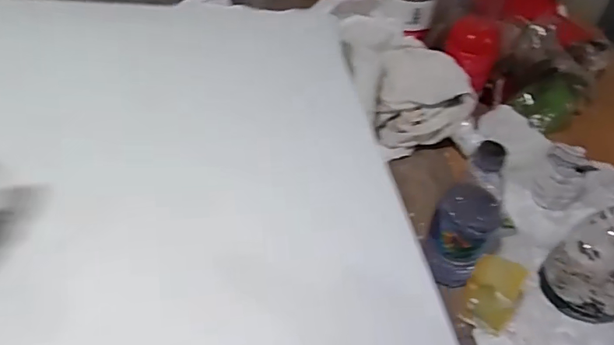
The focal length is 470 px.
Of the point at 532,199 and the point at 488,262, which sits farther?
the point at 532,199

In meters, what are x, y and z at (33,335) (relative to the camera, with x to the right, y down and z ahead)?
(-0.204, 0.123, 0.362)

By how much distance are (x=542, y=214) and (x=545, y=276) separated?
124 millimetres

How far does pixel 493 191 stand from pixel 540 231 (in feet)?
0.663

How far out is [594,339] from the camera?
0.503m

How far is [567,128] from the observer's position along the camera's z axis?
776 millimetres

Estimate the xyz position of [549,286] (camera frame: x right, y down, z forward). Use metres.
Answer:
(0.290, 0.135, 0.536)

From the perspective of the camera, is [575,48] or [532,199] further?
[575,48]

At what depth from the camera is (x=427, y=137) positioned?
716 mm

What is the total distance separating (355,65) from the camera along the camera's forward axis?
0.668m

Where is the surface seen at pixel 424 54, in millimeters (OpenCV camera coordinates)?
(182, -181, 730)

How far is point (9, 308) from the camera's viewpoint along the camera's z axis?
1.155ft

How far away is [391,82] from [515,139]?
8.21 inches

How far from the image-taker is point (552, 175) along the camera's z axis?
2.049 feet

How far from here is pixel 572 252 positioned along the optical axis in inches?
19.87

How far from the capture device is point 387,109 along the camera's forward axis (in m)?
0.719

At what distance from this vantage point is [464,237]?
19.73 inches

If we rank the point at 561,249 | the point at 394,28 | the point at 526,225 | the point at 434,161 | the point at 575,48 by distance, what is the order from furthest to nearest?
the point at 575,48
the point at 394,28
the point at 434,161
the point at 526,225
the point at 561,249

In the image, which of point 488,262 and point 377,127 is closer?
point 488,262

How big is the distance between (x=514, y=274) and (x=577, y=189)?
22.5 centimetres

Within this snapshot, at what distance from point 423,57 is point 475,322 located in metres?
0.409

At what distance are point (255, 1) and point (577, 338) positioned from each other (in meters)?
0.859

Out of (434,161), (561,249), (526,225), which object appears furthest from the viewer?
(434,161)
